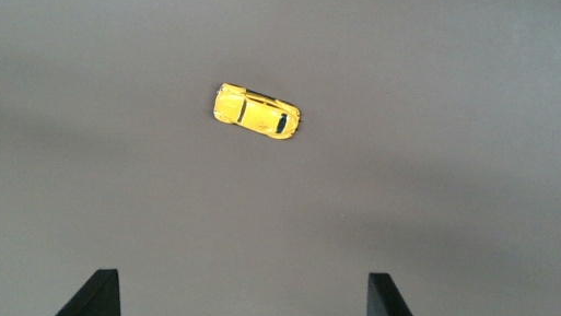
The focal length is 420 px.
Along the gripper's pointing direction, would the yellow beetle car at 261,114 lie beyond a 80 cm advance? (yes/no) no
Does the ray from the fingers go within 1 cm of the yellow beetle car at 261,114? (yes/no) no
